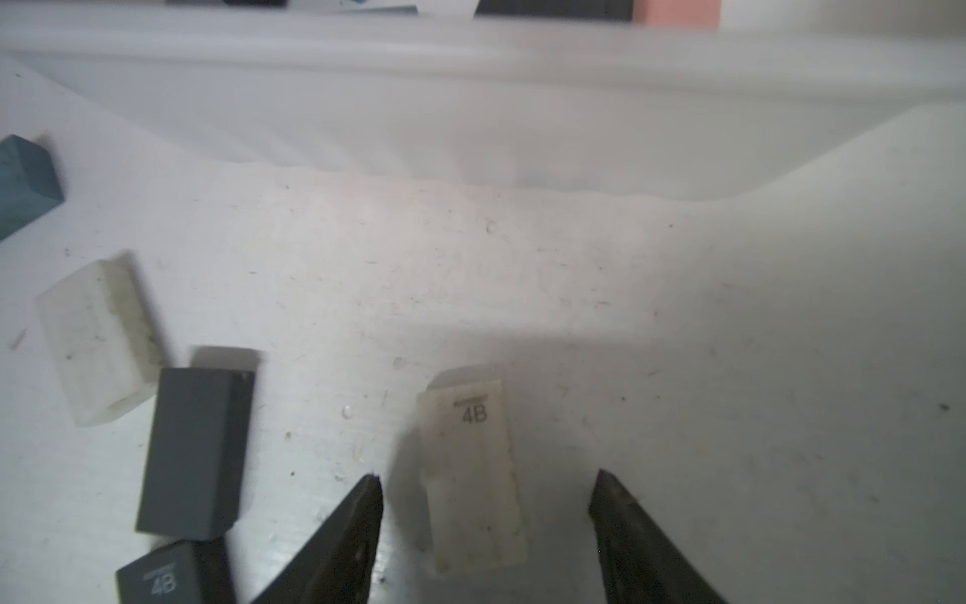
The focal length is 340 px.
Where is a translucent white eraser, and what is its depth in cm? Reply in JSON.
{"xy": [105, 351], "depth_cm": 10.6}
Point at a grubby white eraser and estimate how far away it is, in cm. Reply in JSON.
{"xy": [464, 433], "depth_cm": 9.5}
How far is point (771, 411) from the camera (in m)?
0.099
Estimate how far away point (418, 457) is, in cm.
10.5
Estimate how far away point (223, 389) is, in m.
0.102
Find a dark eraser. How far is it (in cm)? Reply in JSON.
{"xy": [203, 407], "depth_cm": 10.1}
